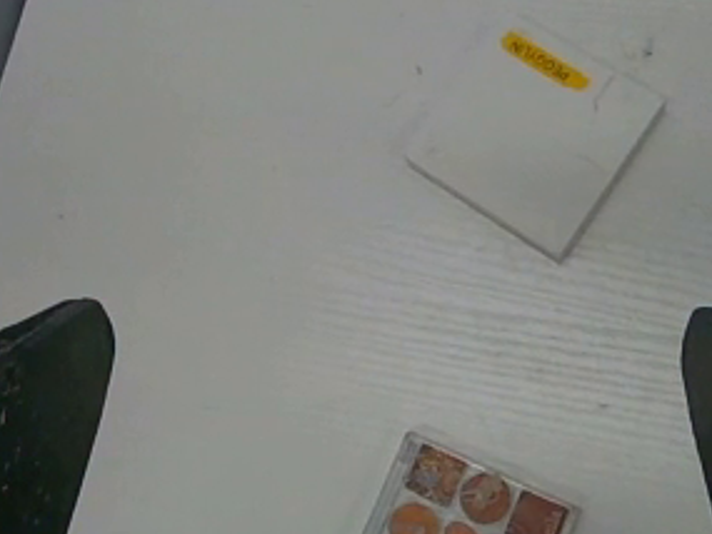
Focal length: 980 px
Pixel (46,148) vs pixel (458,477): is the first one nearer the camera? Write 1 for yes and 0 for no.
0

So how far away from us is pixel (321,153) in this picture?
Approx. 41.4 cm

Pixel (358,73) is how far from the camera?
Approx. 41.7 cm

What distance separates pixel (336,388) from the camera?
Approx. 39.3 cm

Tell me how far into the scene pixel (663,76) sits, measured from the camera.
Approx. 38.5 cm

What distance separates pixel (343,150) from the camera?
Approx. 41.2 cm

